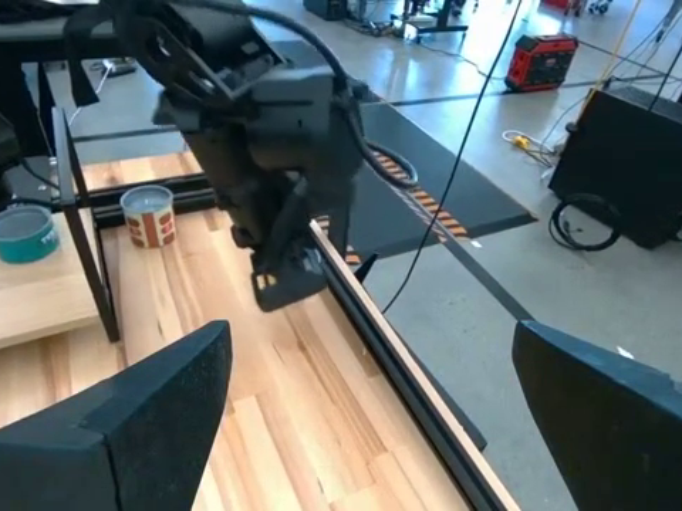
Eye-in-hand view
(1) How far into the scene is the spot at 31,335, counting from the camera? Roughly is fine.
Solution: Approx. 44 cm
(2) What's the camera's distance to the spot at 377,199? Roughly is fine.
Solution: Approx. 230 cm
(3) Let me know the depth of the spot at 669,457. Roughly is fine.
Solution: Approx. 6 cm
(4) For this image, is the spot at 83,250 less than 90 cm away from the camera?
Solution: Yes
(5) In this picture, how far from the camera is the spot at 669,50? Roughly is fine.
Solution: Approx. 330 cm
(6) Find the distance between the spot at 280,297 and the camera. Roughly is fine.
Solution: Approx. 36 cm
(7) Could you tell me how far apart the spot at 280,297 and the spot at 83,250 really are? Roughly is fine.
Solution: Approx. 19 cm
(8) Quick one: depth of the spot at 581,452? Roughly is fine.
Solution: Approx. 8 cm
